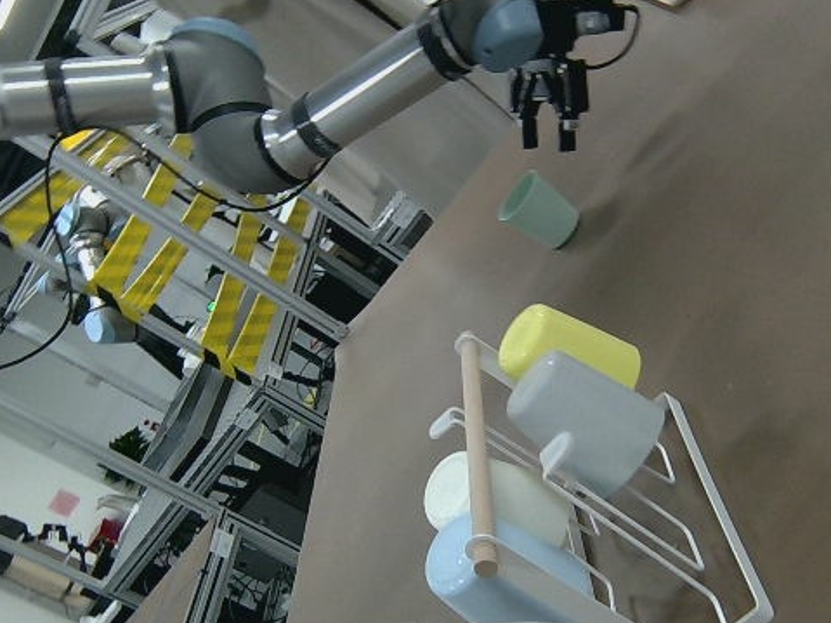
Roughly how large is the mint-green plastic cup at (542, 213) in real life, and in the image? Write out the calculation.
Physical size ≈ 9.8 cm
Opposite edges: (512, 192), (571, 233)
Size in pixels = √((571 − 512)² + (233 − 192)²) = 72 px
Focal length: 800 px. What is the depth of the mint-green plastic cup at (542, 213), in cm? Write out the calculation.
Distance from the camera = focal length × physical size / size in pixels = 800 × 9.8 / 72 = 108.9 cm
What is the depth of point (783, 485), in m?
0.52
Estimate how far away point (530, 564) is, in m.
0.45
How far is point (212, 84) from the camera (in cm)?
105.1
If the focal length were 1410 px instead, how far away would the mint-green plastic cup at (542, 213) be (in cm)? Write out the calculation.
Distance from the camera = focal length × physical size / size in pixels = 1410 × 9.8 / 72 = 191.9 cm
